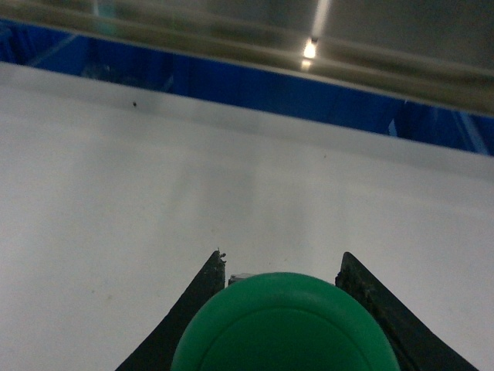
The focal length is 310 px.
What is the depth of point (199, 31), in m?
0.245
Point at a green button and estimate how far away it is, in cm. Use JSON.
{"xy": [273, 321], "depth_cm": 6.1}
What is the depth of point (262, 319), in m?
0.061
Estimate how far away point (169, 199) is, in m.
0.265
